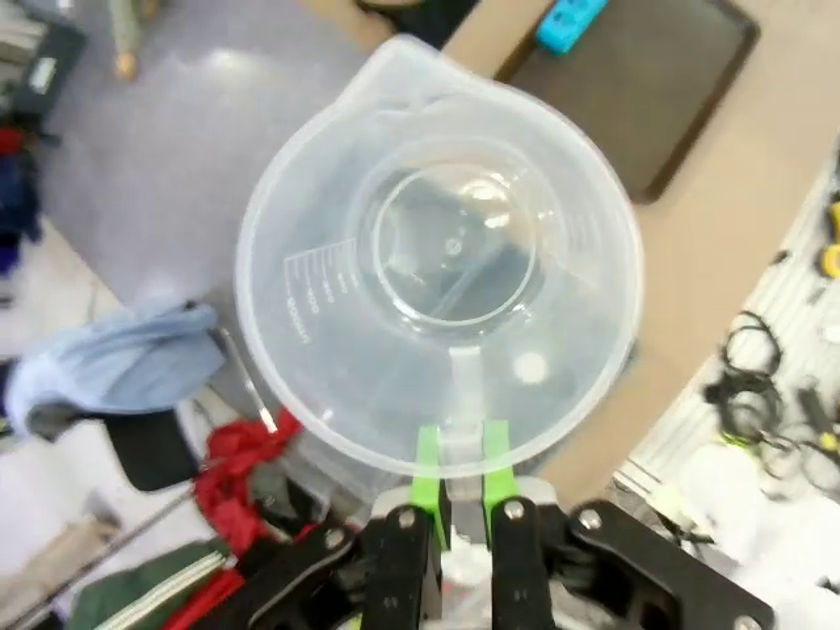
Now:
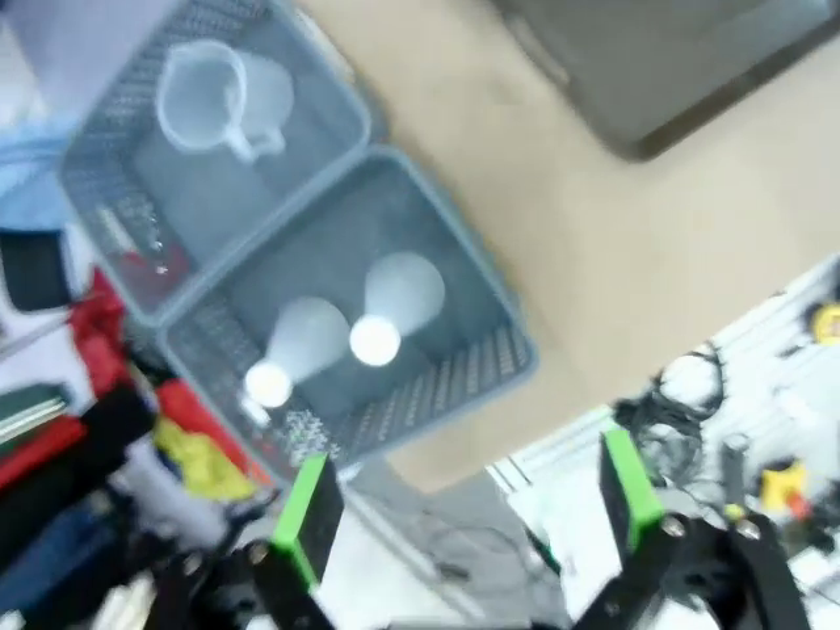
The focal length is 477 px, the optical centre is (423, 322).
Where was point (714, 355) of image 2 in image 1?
[760, 322]
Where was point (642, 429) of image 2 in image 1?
[729, 403]
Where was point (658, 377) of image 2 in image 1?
[724, 355]
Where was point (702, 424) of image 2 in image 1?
[773, 379]
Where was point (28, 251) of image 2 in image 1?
[146, 433]
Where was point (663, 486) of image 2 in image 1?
[761, 438]
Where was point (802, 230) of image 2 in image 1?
[776, 199]
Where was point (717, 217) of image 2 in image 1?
[715, 218]
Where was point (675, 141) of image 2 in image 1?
[667, 180]
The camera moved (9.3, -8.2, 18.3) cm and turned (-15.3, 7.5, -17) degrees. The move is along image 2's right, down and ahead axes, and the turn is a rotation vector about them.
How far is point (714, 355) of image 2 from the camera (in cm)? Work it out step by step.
Match in image 1: (760, 322)
Lens distortion: too large to triangulate
Depth by eye ≈ 61.0 cm
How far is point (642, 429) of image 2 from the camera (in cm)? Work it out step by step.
Match in image 1: (729, 403)
Lens distortion: too large to triangulate
Depth by eye ≈ 65.0 cm
